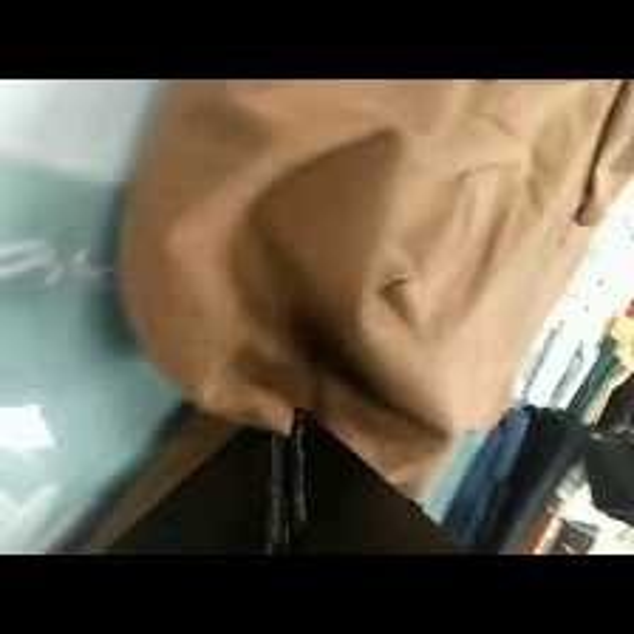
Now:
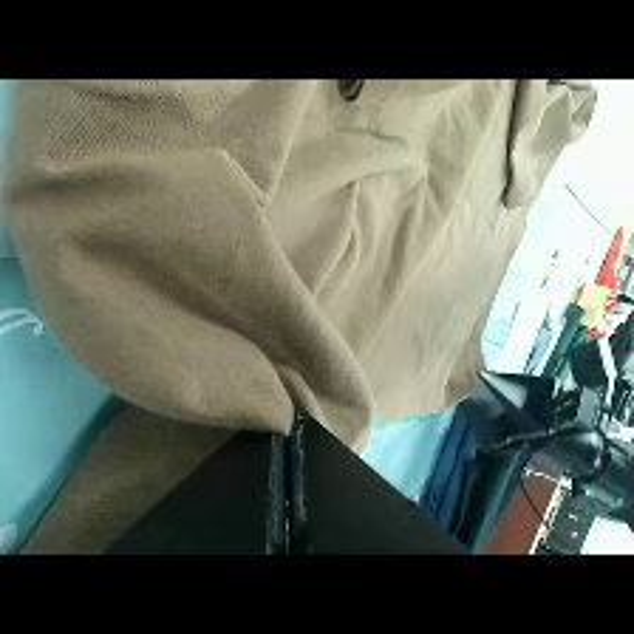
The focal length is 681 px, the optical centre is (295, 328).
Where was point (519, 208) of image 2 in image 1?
[587, 227]
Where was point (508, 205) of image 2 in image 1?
[581, 222]
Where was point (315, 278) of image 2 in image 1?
[420, 269]
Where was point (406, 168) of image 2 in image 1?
[513, 165]
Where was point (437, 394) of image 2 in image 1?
[483, 410]
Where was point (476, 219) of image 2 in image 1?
[551, 233]
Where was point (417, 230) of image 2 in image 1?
[508, 234]
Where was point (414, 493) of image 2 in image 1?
[441, 509]
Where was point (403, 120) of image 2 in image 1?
[517, 115]
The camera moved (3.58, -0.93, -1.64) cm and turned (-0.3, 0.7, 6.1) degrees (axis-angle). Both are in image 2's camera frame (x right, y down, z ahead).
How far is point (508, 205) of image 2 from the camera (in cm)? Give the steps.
Same point in image 1: (581, 222)
Lens distortion: small
Corrected for the turn = (581, 222) rotated by (0.3, -0.7, -6.1) degrees = (559, 190)
Shift in x = 559 - 508 = 51 px
Pixels from centre = 559 - 295 = 264 px
Depth = (focal length * move right - pixels from centre * move ahead) / shift = (681 * 3.58 - 264 * (-1.64)) / 51 = (2437.98 - (-432.96)) / 51 = 2870.94 / 51 = 56.3 cm
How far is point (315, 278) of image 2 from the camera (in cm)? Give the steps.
Same point in image 1: (420, 269)
Lens distortion: small
Corrected for the turn = (420, 269) rotated by (0.3, -0.7, -6.1) degrees = (404, 253)
Shift in x = 404 - 315 = 89 px
Pixels from centre = 404 - 295 = 109 px
Depth = (focal length * move right - pixels from centre * move ahead) / shift = (681 * 3.58 - 109 * (-1.64)) / 89 = (2437.98 - (-178.76)) / 89 = 2616.74 / 89 = 29.4 cm
